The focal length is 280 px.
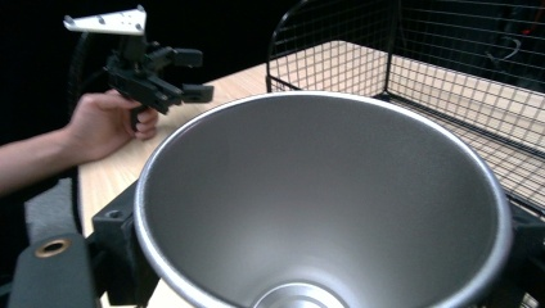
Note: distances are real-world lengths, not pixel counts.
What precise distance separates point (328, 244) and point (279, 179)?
3.6 cm

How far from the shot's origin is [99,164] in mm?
391

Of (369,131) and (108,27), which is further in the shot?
(108,27)

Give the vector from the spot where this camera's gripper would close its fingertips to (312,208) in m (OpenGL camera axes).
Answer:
(0.008, -0.017, -0.006)

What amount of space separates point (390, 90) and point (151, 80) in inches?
14.25

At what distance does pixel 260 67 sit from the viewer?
24.12 inches

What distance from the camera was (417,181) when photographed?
0.289 feet

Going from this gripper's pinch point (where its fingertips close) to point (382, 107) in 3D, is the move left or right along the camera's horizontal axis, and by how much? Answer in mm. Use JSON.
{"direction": "right", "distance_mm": 28}

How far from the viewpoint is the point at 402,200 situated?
0.092 meters

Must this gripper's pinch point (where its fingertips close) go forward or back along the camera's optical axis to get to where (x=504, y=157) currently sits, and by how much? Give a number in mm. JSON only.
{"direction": "forward", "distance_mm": 193}

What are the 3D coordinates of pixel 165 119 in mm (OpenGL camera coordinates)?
(-181, 57, -472)

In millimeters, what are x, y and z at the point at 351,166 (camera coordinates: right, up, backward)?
(30, -5, -104)

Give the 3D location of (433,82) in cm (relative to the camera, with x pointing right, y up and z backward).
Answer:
(26.4, 11.6, -45.3)

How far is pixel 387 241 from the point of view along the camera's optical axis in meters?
0.097

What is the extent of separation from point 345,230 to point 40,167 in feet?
1.332

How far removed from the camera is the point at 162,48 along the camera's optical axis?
411 mm

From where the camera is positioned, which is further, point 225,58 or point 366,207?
point 225,58

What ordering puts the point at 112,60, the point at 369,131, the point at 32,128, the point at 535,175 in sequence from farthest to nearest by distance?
the point at 32,128
the point at 112,60
the point at 535,175
the point at 369,131

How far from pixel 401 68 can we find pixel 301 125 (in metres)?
0.490

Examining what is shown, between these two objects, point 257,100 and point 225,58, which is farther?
point 225,58

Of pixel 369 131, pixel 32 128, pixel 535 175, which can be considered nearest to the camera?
pixel 369 131

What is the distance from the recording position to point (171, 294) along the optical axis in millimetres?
229

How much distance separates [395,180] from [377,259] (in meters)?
0.030

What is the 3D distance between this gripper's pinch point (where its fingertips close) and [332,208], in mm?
23

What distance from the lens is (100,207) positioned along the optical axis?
0.322m

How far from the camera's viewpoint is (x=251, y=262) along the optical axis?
113 millimetres

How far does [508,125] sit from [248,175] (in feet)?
1.279
